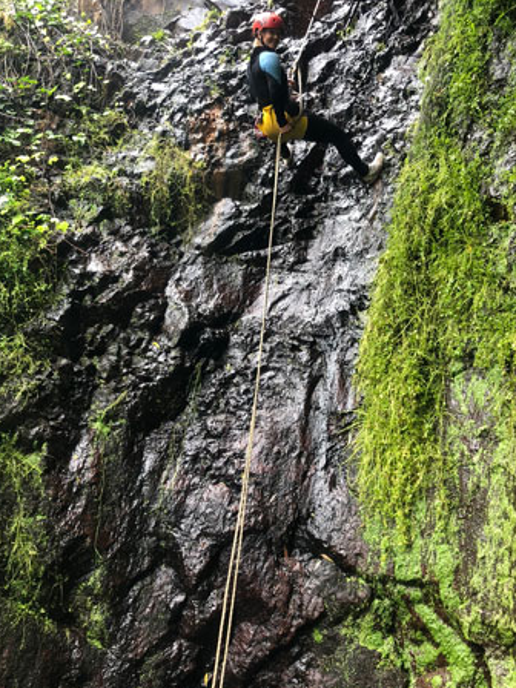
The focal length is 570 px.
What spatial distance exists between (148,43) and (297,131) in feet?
9.24

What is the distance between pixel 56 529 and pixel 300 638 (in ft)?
5.74

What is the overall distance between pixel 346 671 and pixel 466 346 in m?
2.06

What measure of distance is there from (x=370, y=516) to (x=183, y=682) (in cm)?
165

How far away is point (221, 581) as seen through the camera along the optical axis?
12.6 feet

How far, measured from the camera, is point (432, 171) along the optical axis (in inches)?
155

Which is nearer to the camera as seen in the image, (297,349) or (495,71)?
(495,71)

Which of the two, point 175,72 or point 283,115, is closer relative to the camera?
point 283,115

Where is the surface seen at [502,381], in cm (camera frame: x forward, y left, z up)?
(303, -133, -20)

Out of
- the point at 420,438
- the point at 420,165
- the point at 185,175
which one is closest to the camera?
the point at 420,438

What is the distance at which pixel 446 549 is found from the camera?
123 inches

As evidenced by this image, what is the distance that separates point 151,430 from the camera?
14.2 ft

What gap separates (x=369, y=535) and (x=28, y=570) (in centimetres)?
218

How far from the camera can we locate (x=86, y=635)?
3.76 meters

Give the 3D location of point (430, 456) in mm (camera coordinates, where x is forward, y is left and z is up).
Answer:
(3323, -1022, -668)

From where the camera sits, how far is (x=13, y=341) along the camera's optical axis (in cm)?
425

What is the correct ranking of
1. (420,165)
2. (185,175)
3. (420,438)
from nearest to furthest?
(420,438) < (420,165) < (185,175)

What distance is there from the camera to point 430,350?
11.6 ft

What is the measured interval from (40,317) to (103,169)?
1.53 m

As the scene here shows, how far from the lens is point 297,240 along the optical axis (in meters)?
4.80

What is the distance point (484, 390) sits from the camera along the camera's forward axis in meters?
3.15

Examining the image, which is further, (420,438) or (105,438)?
(105,438)

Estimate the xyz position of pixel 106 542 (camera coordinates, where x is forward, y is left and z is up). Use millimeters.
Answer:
(3963, 1031, -1362)
